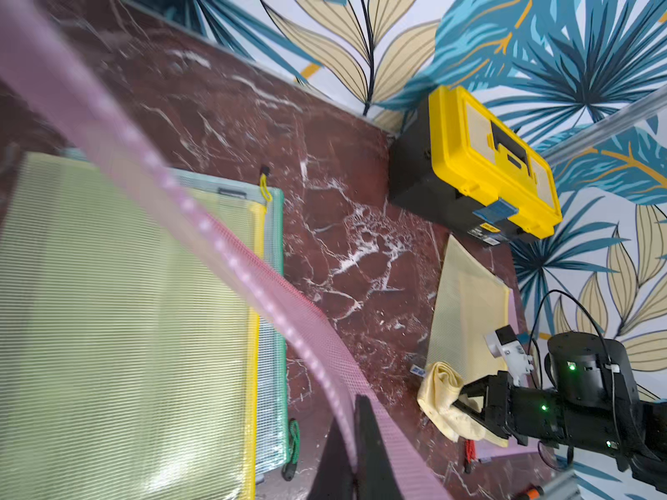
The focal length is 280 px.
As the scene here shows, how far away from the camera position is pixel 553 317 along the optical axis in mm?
710

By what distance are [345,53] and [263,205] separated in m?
0.309

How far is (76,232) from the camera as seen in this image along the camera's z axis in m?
0.308

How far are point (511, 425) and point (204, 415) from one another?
374 mm

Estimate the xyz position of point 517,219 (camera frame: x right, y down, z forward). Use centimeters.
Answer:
(37.1, -5.7, 53.6)

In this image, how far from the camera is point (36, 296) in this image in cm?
28.0

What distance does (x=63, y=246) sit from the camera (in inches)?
11.79

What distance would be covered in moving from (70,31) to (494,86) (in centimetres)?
69.5

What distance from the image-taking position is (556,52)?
1.643 feet

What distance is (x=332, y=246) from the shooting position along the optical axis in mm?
463

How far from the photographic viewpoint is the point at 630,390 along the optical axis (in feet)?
0.893

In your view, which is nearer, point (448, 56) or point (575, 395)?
point (575, 395)

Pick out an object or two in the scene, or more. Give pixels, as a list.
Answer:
- pink mesh document bag (256, 278)

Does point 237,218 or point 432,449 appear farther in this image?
point 432,449

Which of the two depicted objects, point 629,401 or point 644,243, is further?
point 644,243

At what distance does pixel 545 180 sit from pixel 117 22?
77.9 centimetres

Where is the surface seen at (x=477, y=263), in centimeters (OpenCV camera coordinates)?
(35.5, 3.2, 66.0)

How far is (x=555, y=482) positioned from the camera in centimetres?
59.5
